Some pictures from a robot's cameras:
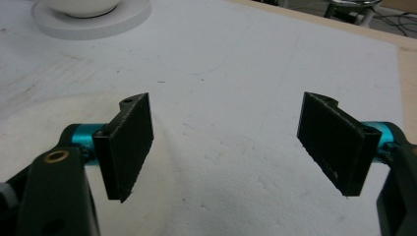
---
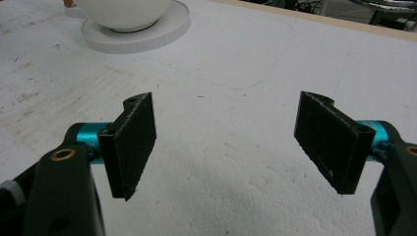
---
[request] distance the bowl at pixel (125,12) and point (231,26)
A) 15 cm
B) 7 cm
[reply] A
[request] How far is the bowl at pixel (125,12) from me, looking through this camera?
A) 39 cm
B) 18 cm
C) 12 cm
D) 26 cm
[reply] D
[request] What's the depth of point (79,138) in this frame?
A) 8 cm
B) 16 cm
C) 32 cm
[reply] A
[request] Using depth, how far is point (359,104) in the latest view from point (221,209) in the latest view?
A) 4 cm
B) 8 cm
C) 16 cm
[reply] C
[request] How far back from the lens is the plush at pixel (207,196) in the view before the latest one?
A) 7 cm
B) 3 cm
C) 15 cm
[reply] C
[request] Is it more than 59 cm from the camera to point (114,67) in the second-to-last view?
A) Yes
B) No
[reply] B
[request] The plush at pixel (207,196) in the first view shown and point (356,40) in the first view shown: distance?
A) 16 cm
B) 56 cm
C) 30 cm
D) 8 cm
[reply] C
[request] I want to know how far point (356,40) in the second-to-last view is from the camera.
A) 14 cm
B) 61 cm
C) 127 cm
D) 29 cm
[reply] D
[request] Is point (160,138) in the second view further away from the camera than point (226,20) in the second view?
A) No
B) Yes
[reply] A
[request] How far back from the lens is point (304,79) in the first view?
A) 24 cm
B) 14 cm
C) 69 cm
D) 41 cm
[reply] A
